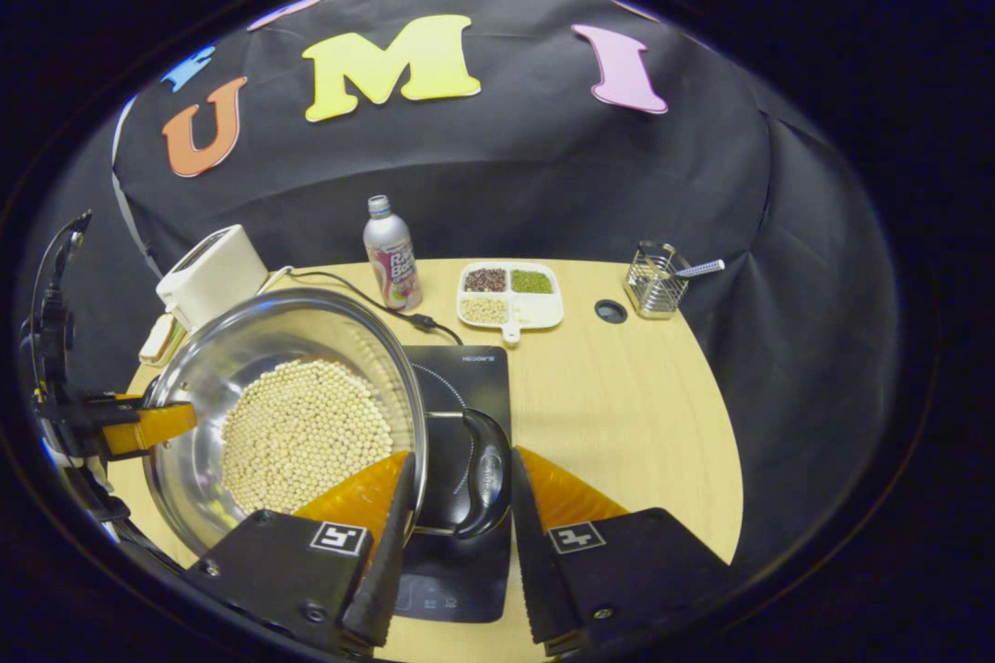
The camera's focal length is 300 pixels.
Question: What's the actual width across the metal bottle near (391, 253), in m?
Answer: About 0.063 m, judging by the image.

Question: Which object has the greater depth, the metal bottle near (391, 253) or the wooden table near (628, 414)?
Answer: The metal bottle sits farther back.

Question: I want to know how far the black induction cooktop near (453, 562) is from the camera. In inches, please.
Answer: Its depth is about 6.6 in.

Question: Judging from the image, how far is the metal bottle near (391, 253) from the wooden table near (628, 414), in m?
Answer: I get 0.379 m.

